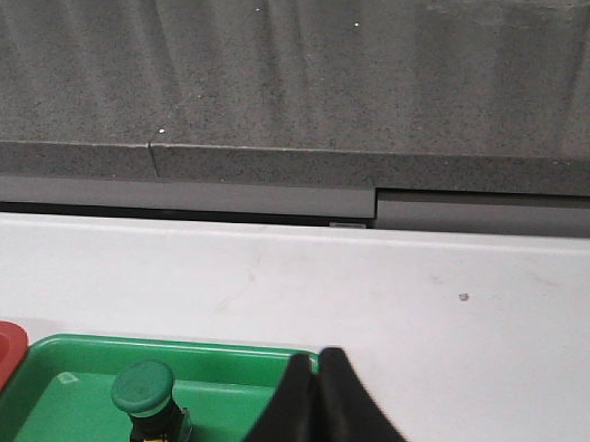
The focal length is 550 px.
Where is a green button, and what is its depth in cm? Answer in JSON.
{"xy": [142, 386], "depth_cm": 34.5}
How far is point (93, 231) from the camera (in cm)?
60.0
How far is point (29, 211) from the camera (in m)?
0.646
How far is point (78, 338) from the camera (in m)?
0.450
